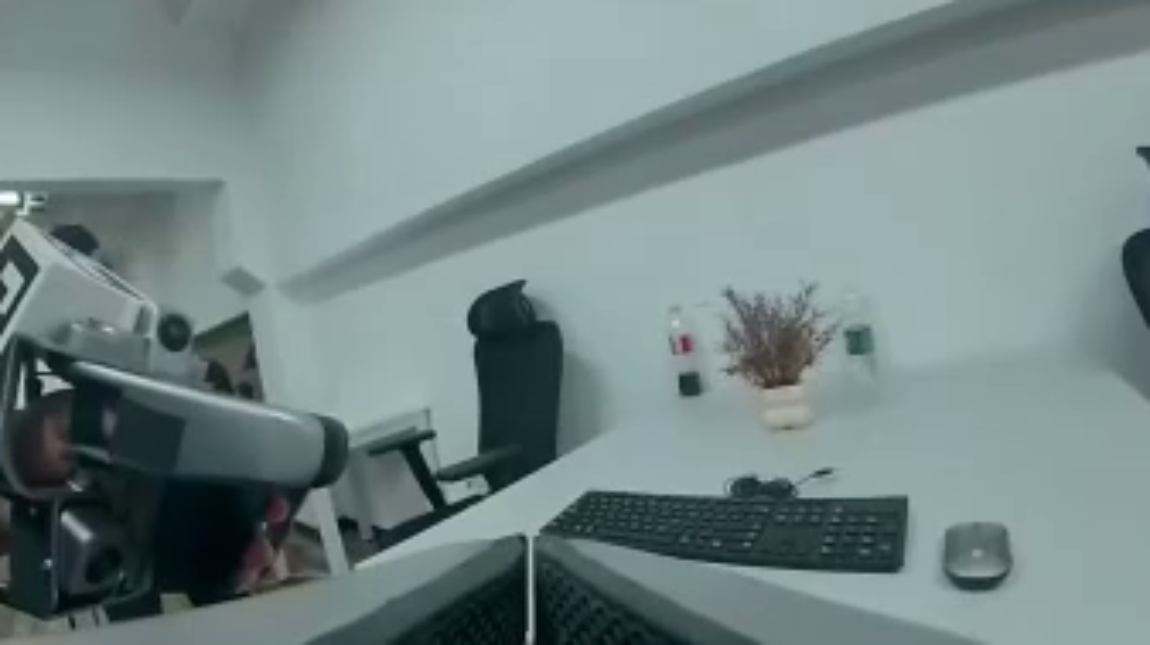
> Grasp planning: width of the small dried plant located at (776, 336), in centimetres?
20.5 centimetres
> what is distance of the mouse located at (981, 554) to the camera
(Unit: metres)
0.347 metres
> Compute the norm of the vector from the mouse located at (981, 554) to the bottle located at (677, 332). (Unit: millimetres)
990 millimetres
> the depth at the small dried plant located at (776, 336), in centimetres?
86.3 centimetres
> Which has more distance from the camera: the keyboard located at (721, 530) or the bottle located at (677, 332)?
the bottle
